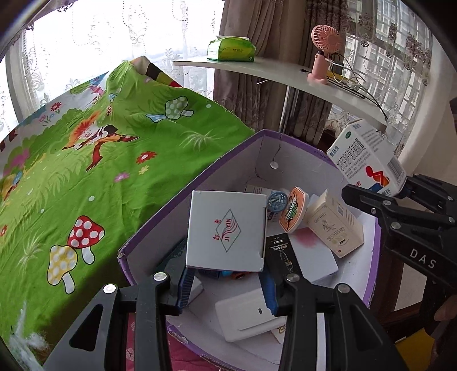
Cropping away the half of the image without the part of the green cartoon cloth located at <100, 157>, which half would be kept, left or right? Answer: left
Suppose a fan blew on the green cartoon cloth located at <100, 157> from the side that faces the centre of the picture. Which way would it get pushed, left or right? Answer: left
